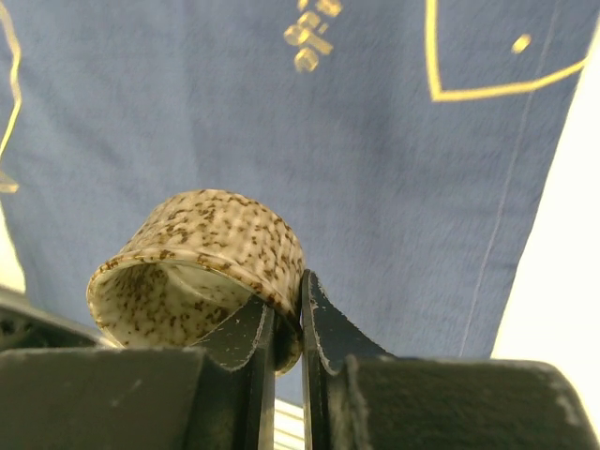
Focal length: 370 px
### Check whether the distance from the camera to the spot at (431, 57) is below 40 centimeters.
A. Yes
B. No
A

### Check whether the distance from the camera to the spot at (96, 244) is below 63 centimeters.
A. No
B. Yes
B

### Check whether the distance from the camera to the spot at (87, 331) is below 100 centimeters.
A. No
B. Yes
B

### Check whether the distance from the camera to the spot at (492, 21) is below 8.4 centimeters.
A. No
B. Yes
A

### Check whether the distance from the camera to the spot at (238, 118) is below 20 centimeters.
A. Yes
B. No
B

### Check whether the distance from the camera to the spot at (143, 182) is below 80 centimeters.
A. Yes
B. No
A

